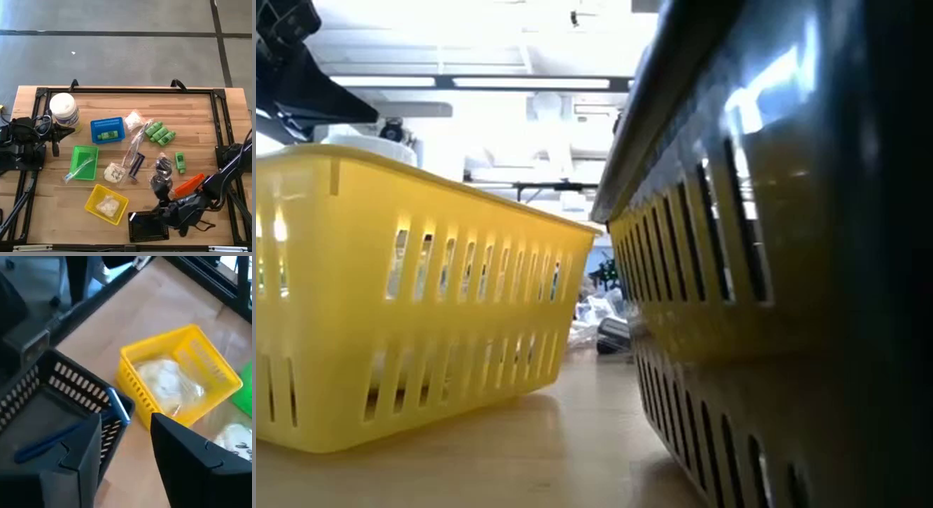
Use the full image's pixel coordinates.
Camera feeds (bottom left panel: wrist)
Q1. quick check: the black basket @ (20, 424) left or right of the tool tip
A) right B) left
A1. B)

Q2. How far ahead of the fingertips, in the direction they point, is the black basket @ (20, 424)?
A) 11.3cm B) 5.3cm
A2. A)

